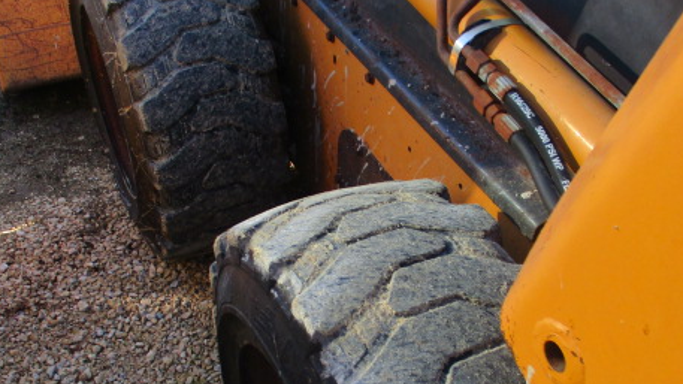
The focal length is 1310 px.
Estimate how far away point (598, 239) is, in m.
1.44
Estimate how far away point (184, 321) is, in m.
2.79
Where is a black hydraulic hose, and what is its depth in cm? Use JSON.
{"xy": [538, 138], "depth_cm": 185.7}
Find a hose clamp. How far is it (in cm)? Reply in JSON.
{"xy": [473, 36], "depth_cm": 194.6}
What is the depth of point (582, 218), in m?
1.45
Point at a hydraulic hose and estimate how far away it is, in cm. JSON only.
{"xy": [513, 138], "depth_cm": 189.6}
